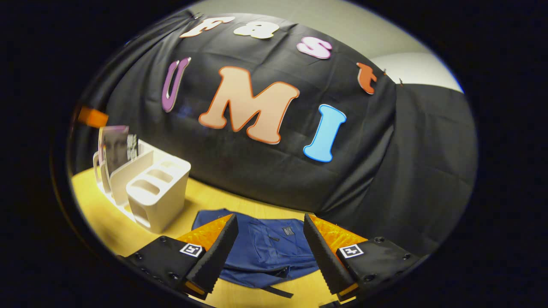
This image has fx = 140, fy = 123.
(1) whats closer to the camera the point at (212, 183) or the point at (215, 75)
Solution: The point at (215, 75).
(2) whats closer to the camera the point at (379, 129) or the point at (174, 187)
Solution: The point at (174, 187).
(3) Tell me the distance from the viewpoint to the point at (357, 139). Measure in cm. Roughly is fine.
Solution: 66cm.
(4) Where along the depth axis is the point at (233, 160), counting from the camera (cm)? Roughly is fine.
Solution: 62cm.
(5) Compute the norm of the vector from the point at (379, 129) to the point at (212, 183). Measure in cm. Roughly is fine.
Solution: 105cm.
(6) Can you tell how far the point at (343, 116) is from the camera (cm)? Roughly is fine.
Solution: 63cm.
